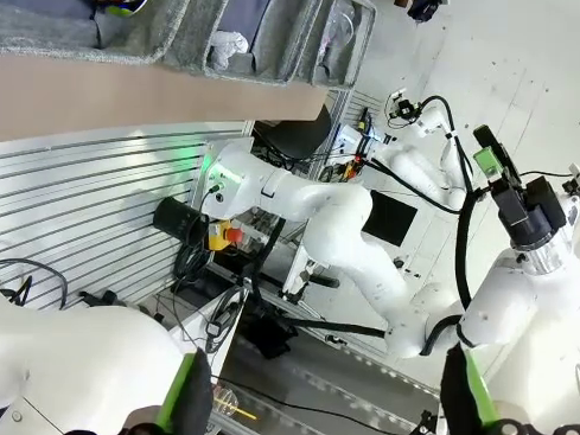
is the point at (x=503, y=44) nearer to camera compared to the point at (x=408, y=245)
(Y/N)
Y

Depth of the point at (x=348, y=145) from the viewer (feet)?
about 7.1 ft

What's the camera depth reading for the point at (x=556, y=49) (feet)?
about 9.3 ft

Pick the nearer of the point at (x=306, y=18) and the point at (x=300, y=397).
the point at (x=306, y=18)

